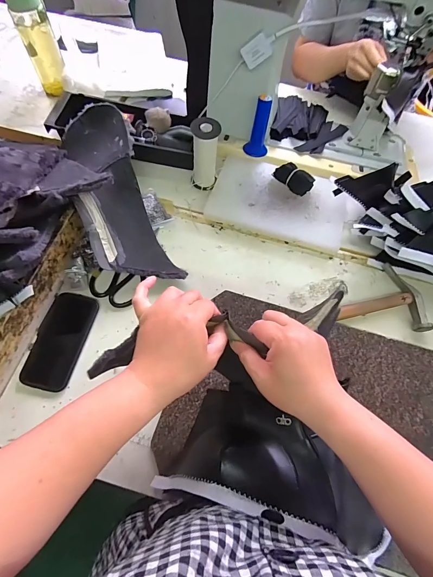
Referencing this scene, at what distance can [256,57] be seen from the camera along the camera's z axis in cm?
60.4

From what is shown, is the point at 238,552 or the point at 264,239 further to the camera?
the point at 264,239

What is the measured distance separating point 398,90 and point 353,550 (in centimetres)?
82.5

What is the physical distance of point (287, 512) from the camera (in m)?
0.33

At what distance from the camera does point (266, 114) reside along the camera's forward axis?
0.68m

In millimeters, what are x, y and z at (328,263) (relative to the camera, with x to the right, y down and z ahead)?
(235, -52, 643)

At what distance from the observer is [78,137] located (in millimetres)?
673

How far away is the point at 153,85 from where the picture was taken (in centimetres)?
86.3

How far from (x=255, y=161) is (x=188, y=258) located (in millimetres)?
308

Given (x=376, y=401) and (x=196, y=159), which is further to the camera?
(x=196, y=159)

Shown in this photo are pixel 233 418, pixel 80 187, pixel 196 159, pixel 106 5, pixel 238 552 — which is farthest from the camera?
pixel 106 5

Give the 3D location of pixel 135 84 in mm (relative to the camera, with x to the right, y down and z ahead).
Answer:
(-225, -566, 847)

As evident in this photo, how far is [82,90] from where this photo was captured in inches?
30.37

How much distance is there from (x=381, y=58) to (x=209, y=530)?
3.015 feet

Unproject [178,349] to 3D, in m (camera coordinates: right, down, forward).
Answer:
(-0.035, 0.057, 0.287)

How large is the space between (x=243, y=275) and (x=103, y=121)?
0.45 metres

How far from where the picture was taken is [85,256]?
1.974 feet

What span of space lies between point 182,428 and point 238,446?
0.418 ft

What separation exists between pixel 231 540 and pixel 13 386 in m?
0.45

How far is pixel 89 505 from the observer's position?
3.748ft

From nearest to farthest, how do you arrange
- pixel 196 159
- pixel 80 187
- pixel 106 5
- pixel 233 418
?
pixel 233 418, pixel 80 187, pixel 196 159, pixel 106 5

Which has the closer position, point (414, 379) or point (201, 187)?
point (414, 379)

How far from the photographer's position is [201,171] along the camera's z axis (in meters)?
0.67
